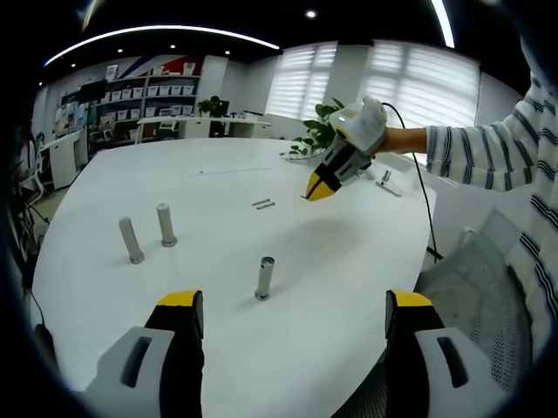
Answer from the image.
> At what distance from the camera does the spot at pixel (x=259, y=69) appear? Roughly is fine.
393 cm
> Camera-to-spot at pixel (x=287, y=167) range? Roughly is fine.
71 cm
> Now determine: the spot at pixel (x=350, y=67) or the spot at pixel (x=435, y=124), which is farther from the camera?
The spot at pixel (x=350, y=67)
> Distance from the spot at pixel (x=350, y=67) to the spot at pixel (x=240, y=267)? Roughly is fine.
330 cm
